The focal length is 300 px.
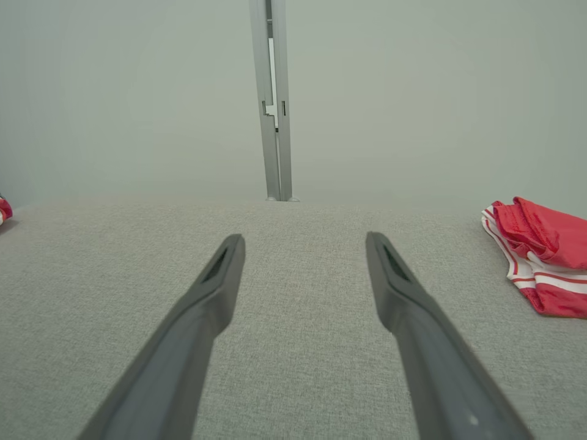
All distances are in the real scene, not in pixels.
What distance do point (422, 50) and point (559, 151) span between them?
0.405m

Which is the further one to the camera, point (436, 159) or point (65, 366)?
point (436, 159)

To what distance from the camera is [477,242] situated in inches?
14.91

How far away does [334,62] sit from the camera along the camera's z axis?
2.292 ft

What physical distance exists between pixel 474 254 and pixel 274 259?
0.237m

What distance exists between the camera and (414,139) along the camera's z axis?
2.435 ft

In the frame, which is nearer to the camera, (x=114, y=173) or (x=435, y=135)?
(x=435, y=135)

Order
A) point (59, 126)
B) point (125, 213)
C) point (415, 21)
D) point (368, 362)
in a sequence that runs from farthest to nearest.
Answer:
point (59, 126)
point (415, 21)
point (125, 213)
point (368, 362)

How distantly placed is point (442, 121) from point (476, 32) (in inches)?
7.42

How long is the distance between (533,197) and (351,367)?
782 millimetres

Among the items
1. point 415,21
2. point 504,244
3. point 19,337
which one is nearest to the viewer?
point 19,337

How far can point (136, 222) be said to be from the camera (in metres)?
0.462

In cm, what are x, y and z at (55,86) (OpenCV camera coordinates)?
(-68.4, -38.4, 84.2)

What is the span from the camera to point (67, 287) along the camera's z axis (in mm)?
328

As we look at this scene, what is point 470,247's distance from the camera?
1.207 ft

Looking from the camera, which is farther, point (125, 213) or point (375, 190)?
point (375, 190)

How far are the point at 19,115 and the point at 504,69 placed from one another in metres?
1.336

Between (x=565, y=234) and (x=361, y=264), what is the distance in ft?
0.736

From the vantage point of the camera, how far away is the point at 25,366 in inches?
9.71

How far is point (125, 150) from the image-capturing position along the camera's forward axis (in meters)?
0.899

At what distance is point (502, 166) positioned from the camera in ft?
2.401

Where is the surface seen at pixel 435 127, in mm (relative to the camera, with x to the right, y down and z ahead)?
(342, -223, 722)

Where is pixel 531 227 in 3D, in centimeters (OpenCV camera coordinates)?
(27.3, 0.9, 34.1)
